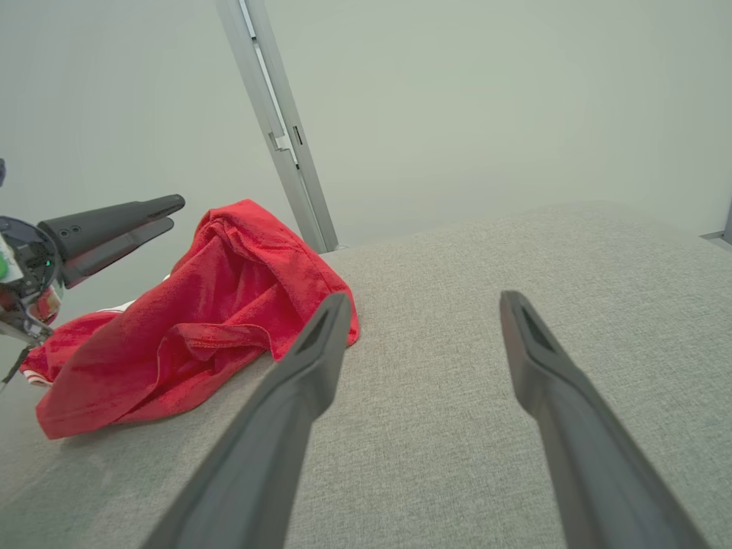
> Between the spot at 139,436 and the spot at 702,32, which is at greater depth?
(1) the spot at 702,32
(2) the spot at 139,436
1
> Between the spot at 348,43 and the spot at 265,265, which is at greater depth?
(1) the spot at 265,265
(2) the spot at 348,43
2
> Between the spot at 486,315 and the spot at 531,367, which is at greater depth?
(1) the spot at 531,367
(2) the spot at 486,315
2
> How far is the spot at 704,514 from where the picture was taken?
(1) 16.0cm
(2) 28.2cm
1
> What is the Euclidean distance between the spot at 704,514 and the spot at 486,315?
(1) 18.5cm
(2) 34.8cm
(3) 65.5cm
1
